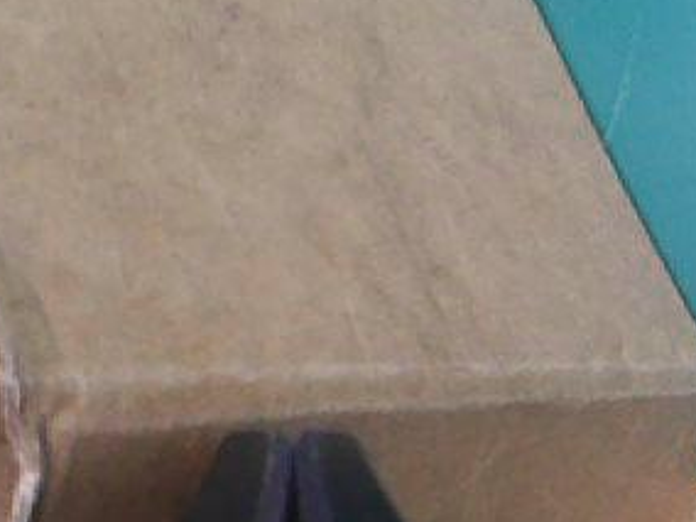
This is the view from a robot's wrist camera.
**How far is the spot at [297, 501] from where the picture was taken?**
about 103 millimetres

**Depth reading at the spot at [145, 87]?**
about 136 millimetres

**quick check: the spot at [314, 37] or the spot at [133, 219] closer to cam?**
the spot at [133, 219]

